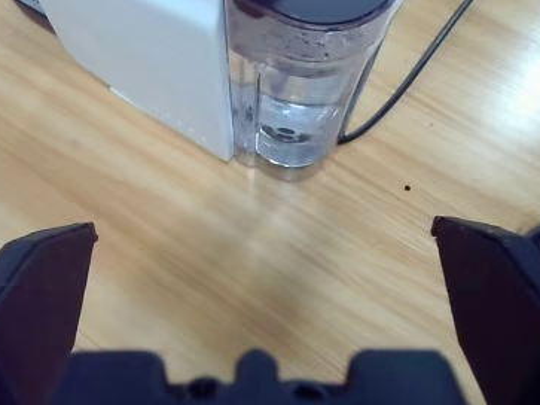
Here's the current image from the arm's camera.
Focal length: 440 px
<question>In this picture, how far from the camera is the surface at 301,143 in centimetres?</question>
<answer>Somewhere near 31.0 cm.</answer>
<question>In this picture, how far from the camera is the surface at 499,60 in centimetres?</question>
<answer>Somewhere near 41.4 cm.</answer>
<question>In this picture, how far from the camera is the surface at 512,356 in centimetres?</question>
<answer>Somewhere near 8.2 cm.</answer>
